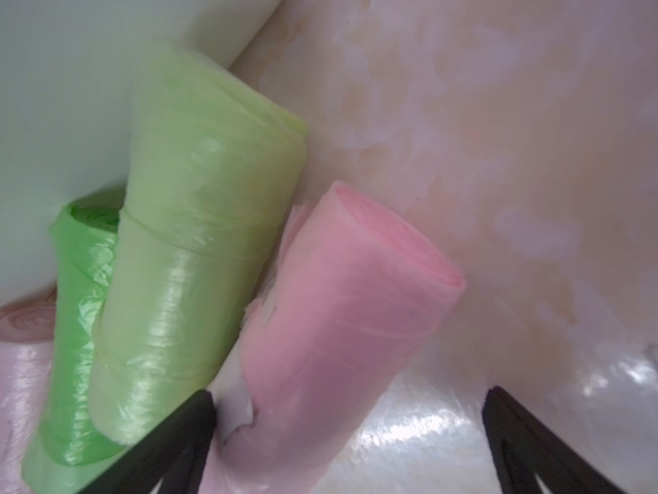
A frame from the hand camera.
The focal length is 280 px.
pixel (x=320, y=103) to pixel (x=128, y=80) dist (inches): 2.7
true distance pixel (x=31, y=376) to pixel (x=508, y=124) (inches): 9.8
pixel (x=320, y=103) camera depth (inches): 4.7
camera-to-pixel (x=75, y=374) distance (inches): 5.4
